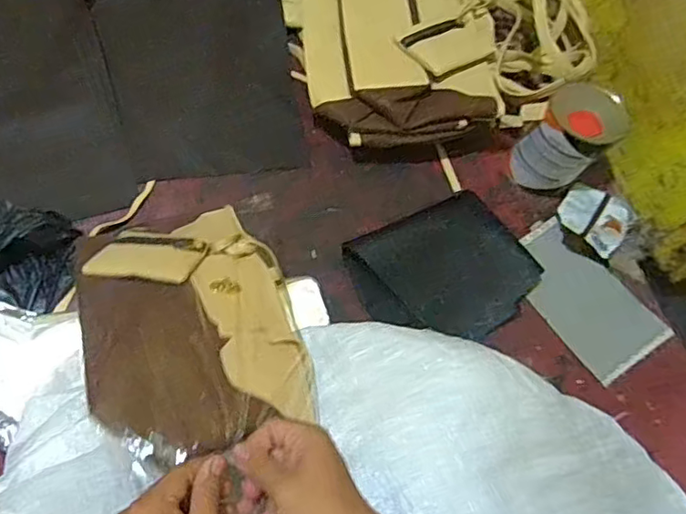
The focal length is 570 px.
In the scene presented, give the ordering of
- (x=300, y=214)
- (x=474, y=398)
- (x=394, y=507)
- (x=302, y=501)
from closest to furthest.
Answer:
(x=302, y=501)
(x=394, y=507)
(x=474, y=398)
(x=300, y=214)

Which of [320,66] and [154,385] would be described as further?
[320,66]

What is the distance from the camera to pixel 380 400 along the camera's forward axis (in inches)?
22.37

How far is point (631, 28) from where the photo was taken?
880mm

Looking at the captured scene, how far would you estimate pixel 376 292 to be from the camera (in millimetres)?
800

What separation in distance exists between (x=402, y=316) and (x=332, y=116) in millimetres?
301

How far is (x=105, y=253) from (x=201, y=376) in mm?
227

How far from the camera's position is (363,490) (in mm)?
511

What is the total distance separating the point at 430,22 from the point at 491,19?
120 mm

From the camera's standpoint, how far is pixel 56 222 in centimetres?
68.8

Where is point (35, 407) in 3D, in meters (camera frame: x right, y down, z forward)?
(-0.339, 0.167, 0.594)

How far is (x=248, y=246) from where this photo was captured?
2.230 ft

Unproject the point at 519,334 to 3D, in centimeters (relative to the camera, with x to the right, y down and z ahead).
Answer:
(22.0, 9.6, 80.4)

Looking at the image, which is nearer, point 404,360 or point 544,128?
point 404,360

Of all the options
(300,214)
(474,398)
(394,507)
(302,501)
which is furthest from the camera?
(300,214)

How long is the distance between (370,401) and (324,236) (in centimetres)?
29.1

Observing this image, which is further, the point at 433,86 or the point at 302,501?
the point at 433,86

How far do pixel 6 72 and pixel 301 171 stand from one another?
1.659 ft

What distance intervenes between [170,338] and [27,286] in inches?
11.81

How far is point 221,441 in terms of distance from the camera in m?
0.451

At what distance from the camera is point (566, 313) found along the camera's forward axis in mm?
834

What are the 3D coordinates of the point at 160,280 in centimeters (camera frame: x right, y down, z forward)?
(-19.5, 2.4, 58.9)

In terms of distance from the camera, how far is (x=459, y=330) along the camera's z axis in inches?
31.17
